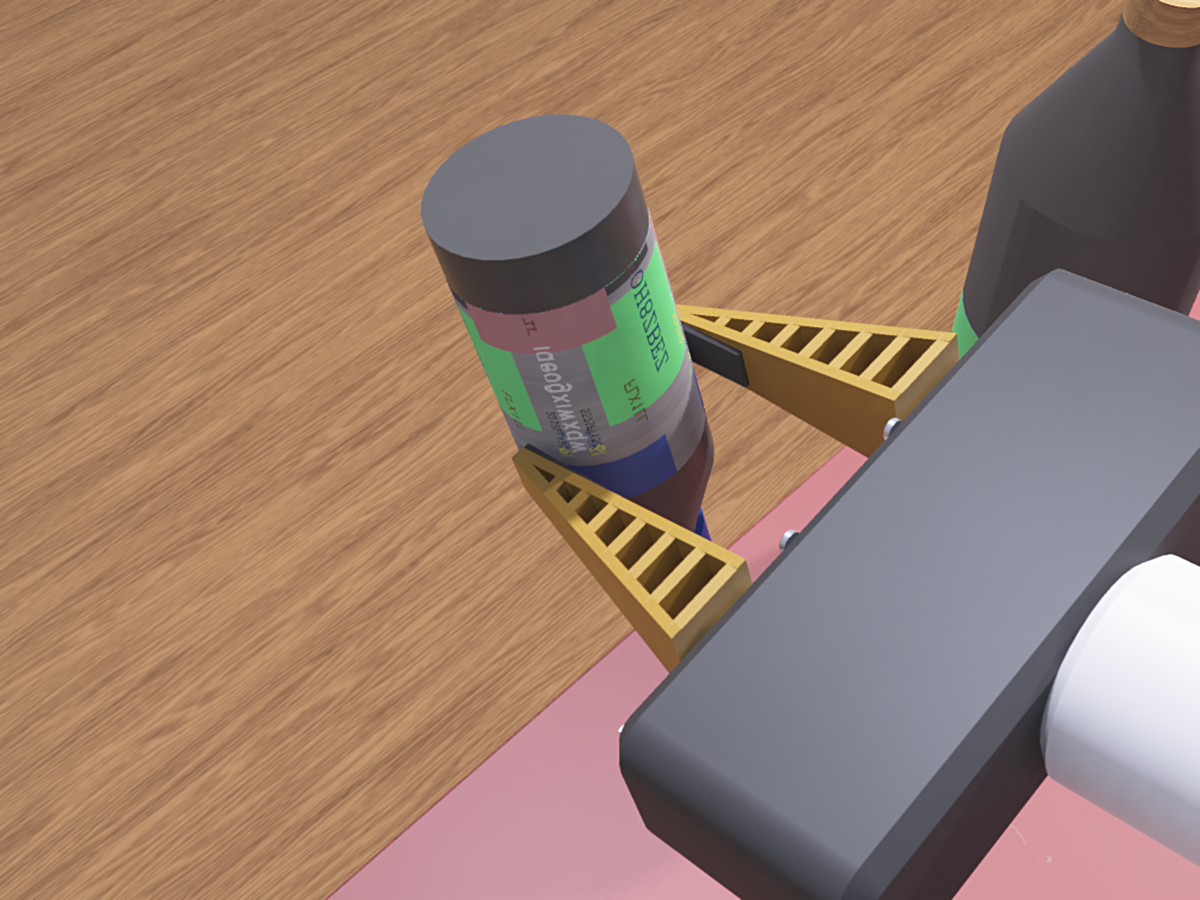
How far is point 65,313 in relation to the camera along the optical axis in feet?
6.193

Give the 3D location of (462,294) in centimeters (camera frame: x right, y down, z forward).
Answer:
(-2.8, -3.2, 31.9)

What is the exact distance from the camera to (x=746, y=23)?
7.400 feet

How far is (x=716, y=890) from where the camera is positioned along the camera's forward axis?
64.1cm

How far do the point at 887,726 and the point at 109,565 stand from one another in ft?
4.932

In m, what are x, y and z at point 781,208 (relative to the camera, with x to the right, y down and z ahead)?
(0.236, -0.314, 2.006)

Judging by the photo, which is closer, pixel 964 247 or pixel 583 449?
pixel 583 449

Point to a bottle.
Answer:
(574,307)

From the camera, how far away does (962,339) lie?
641 millimetres

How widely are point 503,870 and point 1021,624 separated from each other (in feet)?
1.366

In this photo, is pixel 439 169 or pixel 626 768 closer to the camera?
pixel 626 768

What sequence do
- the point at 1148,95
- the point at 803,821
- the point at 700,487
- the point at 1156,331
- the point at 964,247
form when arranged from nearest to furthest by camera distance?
the point at 803,821 → the point at 1156,331 → the point at 700,487 → the point at 1148,95 → the point at 964,247

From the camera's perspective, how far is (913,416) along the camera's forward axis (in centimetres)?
31.2

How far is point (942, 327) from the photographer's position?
6.145 feet

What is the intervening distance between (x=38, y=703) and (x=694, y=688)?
55.50 inches

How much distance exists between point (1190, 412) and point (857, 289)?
5.392ft

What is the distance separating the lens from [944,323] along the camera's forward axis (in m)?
1.877

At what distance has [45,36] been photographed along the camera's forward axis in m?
2.236
